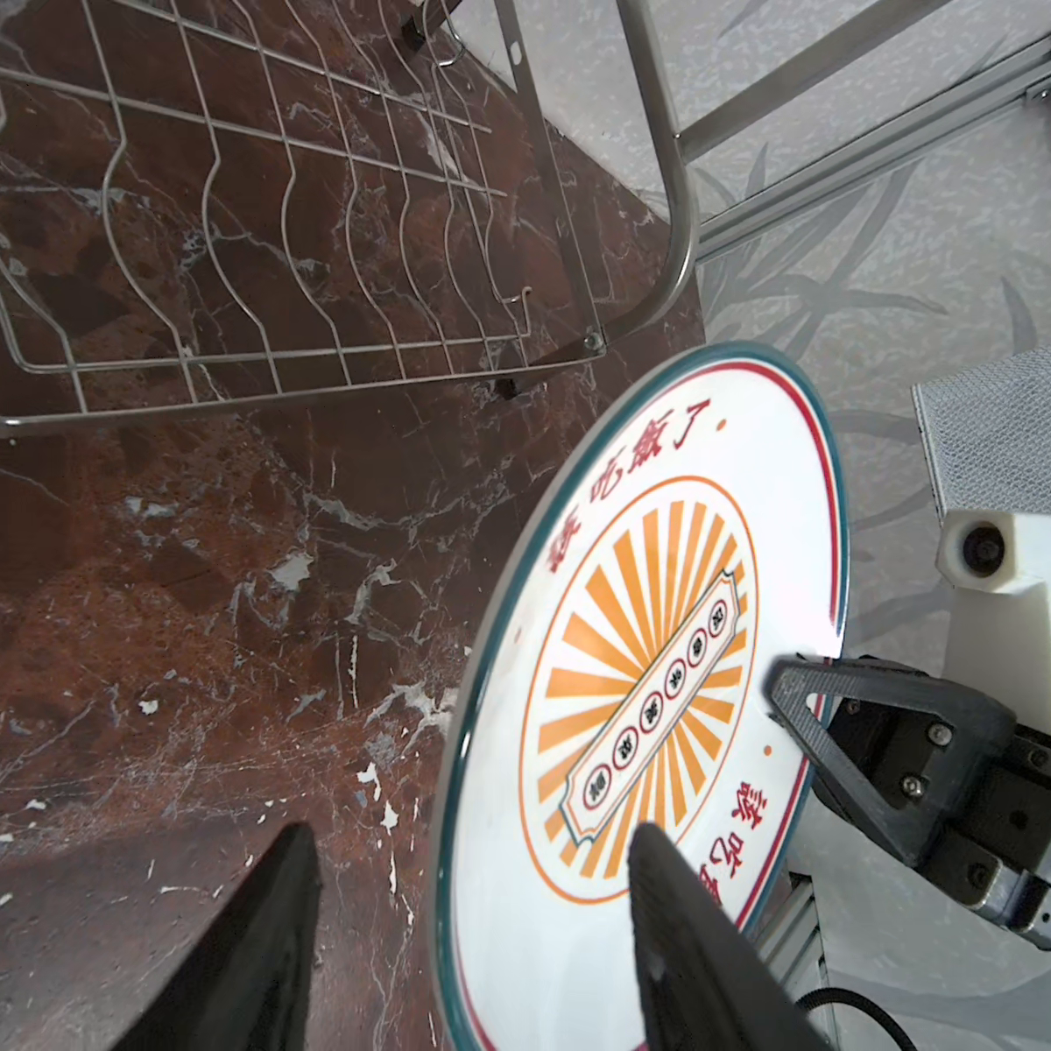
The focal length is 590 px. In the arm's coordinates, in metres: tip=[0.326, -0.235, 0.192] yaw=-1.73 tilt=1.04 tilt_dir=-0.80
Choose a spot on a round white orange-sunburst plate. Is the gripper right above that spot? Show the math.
Round white orange-sunburst plate: pixel (674, 574)
Going straight down, the gripper lands at: (424, 853)
Offset right in the image ≈ 0.089 m
Offset up in the image ≈ 0.059 m
Image right, in the arm's axes = (cos(yaw), sin(yaw)) = (cos(-1.73), sin(-1.73)) = (-0.159, -0.987)
Image up, in the arm's axes = (-sin(yaw), cos(yaw)) = (0.987, -0.159)
Move = offset right × image right + offset up × image up = 0.089 × (-0.159, -0.987) + 0.059 × (0.987, -0.159) = (0.044, -0.097) m
New position = tip + move = (0.326, -0.235) + (0.044, -0.097) = (0.370, -0.332) m
Length of the move = √(0.044² + (-0.097)²) = 0.107 m
Lined up (within 0.02 m)? 0.107 ≥ 0.02, so no
